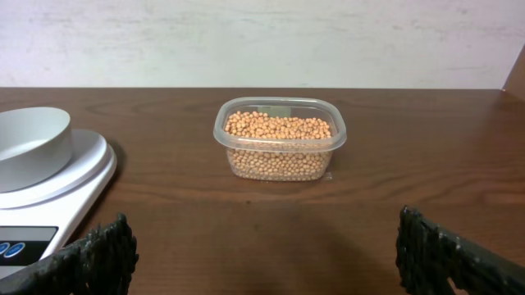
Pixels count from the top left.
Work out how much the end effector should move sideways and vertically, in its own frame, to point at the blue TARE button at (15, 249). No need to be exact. Aligning the claw with the blue TARE button at (15, 249) in the gripper's own frame takes 22 centimetres to the left and 11 centimetres down.
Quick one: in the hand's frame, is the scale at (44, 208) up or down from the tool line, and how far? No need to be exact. In the end effector's frame, the vertical correction needed to align with the scale at (44, 208) is 10 centimetres down.
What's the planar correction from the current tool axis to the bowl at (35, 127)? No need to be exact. The alignment correction needed for the bowl at (35, 127) in the tool frame is 28 centimetres to the left and 5 centimetres down.
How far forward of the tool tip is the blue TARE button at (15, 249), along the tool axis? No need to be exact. Roughly 11 centimetres.
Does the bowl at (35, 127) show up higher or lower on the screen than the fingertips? In the image, the bowl at (35, 127) appears higher than the fingertips.
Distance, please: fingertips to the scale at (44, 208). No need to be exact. The gap is 29 centimetres.
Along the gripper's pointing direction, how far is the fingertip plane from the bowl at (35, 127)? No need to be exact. Close to 24 centimetres.
